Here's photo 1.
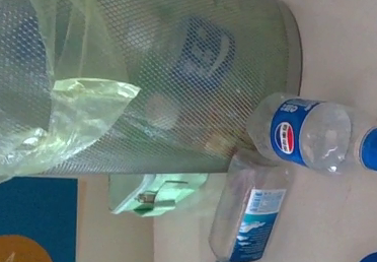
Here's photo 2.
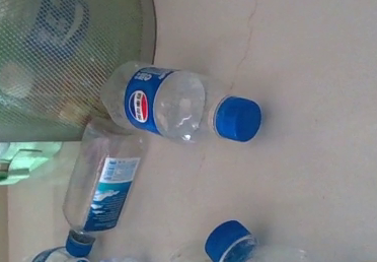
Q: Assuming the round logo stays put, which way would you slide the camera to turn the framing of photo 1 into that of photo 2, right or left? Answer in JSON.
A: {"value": "right"}
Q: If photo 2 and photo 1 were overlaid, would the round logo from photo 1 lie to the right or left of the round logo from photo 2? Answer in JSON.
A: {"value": "right"}
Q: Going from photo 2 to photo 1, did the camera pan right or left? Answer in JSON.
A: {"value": "left"}
